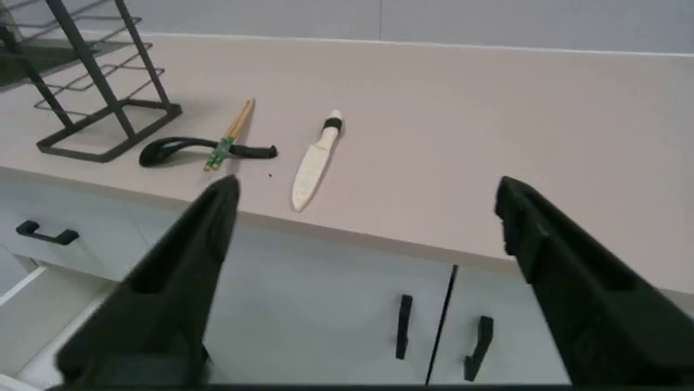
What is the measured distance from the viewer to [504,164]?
41.3cm

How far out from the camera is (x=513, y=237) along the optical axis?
0.380ft

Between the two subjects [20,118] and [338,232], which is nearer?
[338,232]

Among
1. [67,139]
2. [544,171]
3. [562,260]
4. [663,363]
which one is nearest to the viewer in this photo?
[663,363]

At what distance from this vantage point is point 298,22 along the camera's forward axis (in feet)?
2.781

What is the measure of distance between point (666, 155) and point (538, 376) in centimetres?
30.7

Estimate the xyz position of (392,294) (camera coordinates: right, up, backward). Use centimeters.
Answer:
(5.3, -11.1, -39.8)

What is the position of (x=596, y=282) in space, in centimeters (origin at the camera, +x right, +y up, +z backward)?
(5.7, -2.0, -8.0)

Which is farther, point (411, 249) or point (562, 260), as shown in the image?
point (411, 249)

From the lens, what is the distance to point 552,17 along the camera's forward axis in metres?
0.715

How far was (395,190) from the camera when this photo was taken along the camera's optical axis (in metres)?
0.377

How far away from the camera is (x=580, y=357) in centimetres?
8.2

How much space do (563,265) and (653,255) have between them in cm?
30.0

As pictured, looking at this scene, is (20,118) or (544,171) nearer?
(544,171)

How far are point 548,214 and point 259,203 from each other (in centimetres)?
30.2

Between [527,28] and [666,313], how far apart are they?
0.830 metres

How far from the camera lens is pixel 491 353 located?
0.424 meters

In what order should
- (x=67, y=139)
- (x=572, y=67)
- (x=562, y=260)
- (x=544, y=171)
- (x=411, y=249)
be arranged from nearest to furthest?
(x=562, y=260) → (x=411, y=249) → (x=544, y=171) → (x=67, y=139) → (x=572, y=67)

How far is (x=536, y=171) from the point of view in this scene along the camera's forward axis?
40.1cm

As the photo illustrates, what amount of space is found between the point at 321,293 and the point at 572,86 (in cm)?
53.9

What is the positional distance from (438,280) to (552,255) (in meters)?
0.281

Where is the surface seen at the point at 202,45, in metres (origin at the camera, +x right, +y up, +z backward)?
(-0.346, 0.367, -0.854)

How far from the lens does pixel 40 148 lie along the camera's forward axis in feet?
1.525
